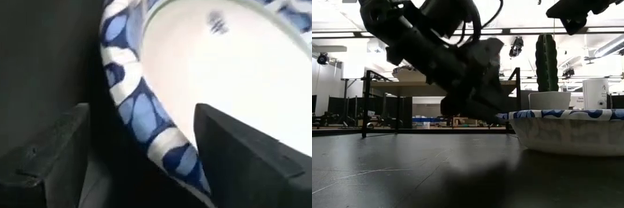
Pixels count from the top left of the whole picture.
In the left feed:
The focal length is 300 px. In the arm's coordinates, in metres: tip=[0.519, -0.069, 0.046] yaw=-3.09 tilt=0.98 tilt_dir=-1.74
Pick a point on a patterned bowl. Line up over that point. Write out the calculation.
Patterned bowl: pixel (244, 70)
Where the gripper would land: (143, 116)
Error right in the image ≈ 0.084 m
Error up in the image ≈ 0.057 m
Image right, in the arm's axes = (cos(yaw), sin(yaw)) = (cos(-3.09), sin(-3.09)) = (-0.999, -0.052)
Image up, in the arm's axes = (-sin(yaw), cos(yaw)) = (0.052, -0.999)
Move = error right × image right + error up × image up = 0.084 × (-0.999, -0.052) + 0.057 × (0.052, -0.999) = (-0.081, -0.061) m
Target = tip + move = (0.519, -0.069) + (-0.081, -0.061) = (0.438, -0.130) m
Distance to move = √((-0.081)² + (-0.061)²) = 0.101 m
Lined up before moving (within 0.02 m)? 0.101 ≥ 0.02, so no
